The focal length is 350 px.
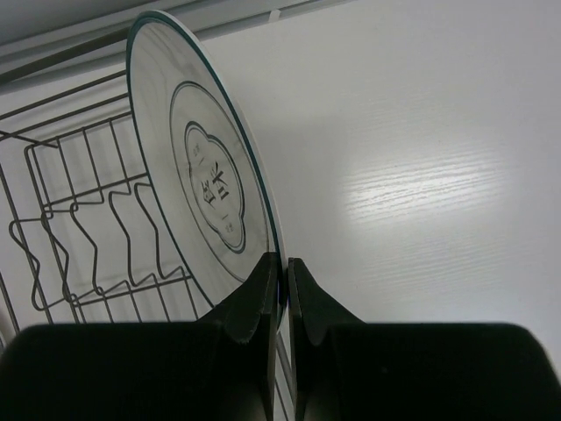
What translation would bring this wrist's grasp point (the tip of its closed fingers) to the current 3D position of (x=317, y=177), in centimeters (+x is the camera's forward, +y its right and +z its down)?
(18.4, 3.2, -5.7)

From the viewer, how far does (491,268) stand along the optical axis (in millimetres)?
323

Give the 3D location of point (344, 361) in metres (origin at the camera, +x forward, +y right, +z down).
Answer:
(0.041, 0.007, 0.017)

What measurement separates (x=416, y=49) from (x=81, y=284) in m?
0.413

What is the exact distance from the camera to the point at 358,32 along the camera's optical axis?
317 millimetres

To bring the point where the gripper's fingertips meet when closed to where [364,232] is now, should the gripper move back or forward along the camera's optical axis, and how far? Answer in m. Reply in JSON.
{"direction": "forward", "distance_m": 0.184}

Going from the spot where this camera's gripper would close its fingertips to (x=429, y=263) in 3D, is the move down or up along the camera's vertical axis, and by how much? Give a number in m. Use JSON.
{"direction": "down", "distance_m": 0.025}

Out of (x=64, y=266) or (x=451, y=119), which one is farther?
(x=64, y=266)

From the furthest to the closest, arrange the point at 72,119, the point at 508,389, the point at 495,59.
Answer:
the point at 72,119 → the point at 495,59 → the point at 508,389

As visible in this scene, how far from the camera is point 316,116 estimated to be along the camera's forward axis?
12.92 inches

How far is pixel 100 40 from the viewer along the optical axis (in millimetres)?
346

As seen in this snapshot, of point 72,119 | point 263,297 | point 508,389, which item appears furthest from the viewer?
point 72,119

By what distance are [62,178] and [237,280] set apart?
27.1cm

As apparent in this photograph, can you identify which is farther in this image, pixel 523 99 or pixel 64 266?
pixel 64 266

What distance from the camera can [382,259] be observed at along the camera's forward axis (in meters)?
0.334

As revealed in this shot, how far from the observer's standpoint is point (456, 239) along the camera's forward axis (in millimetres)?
324

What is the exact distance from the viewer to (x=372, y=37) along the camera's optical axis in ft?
1.038

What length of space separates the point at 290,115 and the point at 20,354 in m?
0.320

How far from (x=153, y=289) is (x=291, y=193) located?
0.177 metres

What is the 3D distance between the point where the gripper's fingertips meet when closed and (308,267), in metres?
0.197

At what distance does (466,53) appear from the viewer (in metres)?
0.308

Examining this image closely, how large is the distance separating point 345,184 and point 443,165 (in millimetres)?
92

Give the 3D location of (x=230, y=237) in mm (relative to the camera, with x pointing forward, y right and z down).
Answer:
(191, -31, 12)

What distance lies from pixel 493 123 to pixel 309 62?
7.00 inches

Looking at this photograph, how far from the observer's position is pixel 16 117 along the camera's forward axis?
14.23 inches

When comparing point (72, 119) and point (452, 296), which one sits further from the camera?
point (72, 119)

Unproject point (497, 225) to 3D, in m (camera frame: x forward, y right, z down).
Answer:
(0.318, 0.196, 0.010)
